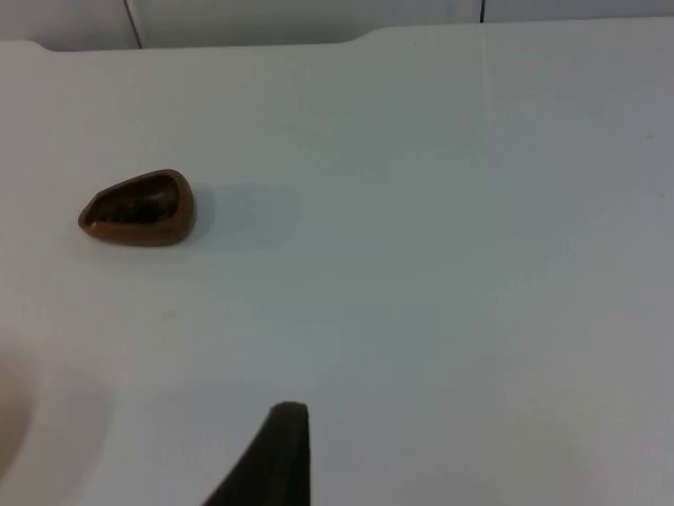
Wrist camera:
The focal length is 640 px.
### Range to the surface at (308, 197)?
56.5 cm

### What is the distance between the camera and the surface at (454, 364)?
44.5 cm

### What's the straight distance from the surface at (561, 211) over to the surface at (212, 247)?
29.0 cm

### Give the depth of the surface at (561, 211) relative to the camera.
52.9 cm

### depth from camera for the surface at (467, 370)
44.0 cm

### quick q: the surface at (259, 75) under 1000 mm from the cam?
Yes

